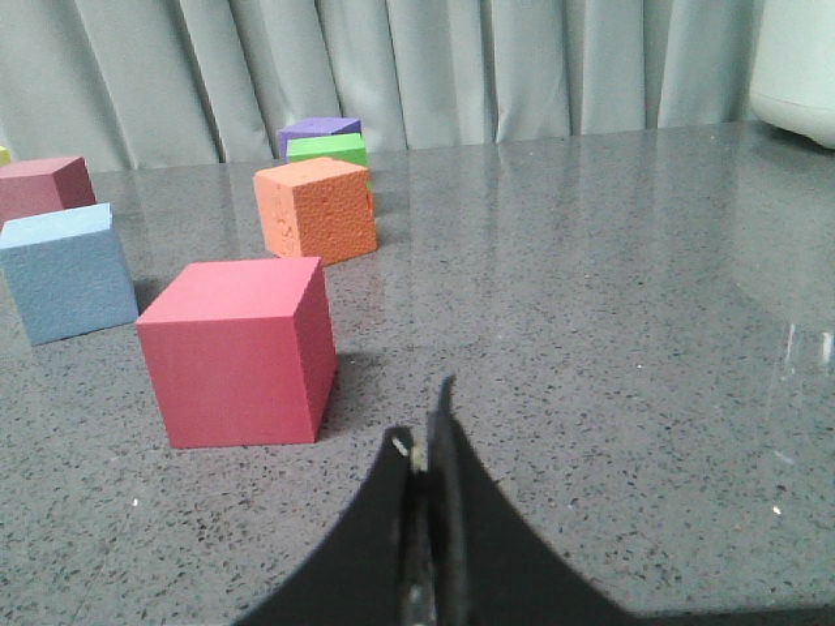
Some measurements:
The along-axis distance from the fingertips to the red cube at (242, 350) works out to 12.7 centimetres.
For alignment with the red cube at (242, 350), the direction of travel is left.
